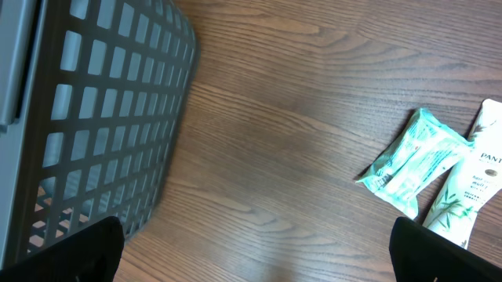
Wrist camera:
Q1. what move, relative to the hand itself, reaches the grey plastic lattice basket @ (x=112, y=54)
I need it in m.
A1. left by 0.114 m, up by 0.046 m and forward by 0.146 m

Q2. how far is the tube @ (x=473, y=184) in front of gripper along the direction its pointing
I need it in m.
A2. 0.169 m

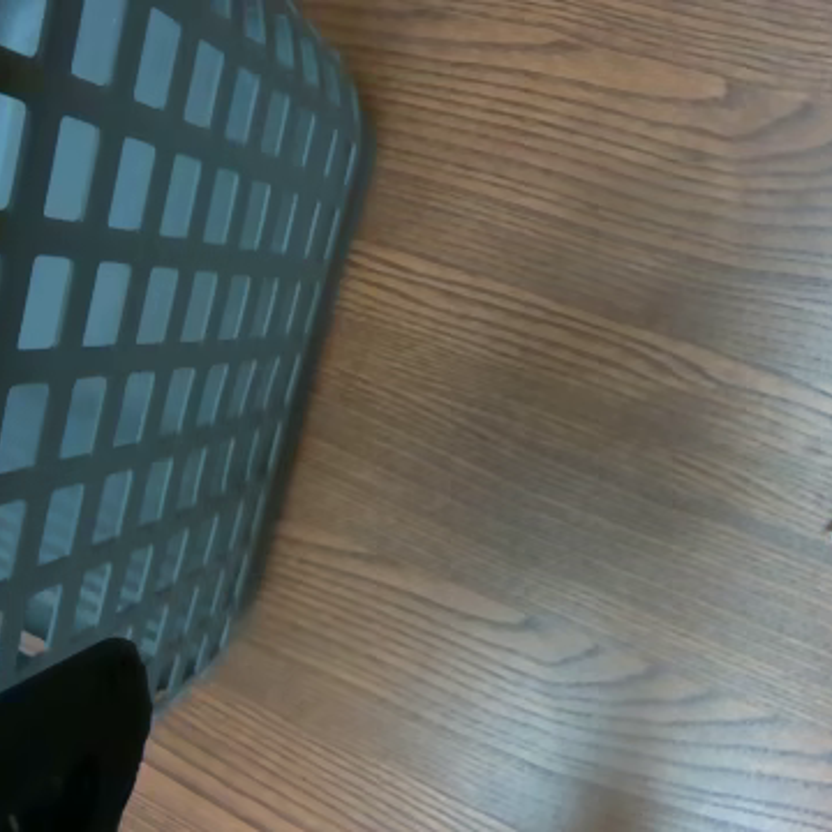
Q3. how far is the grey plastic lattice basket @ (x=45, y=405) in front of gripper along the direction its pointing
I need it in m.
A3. 0.122 m

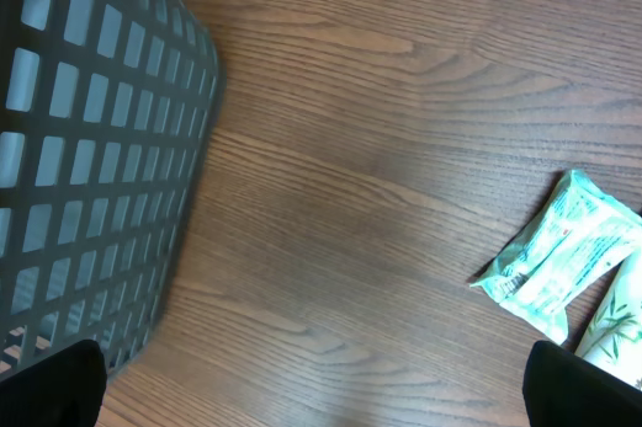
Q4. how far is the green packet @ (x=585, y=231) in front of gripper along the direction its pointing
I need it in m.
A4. 0.205 m

